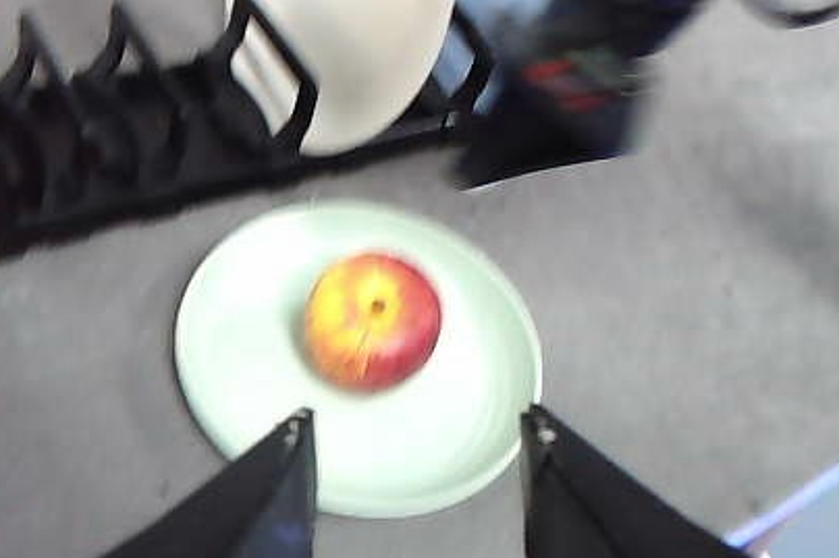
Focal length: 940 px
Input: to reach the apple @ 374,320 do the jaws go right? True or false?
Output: False
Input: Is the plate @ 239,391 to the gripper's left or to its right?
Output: Left
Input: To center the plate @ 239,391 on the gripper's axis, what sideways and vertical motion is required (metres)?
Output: Left: 0.095 metres; down: 0.174 metres
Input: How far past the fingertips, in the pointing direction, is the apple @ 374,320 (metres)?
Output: About 0.316 metres
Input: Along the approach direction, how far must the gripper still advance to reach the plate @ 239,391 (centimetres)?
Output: About 32.5 centimetres
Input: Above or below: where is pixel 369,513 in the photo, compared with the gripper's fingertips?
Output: Below
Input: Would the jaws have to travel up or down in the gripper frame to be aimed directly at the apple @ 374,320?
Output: Down
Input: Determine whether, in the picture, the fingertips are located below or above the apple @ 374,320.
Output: Below
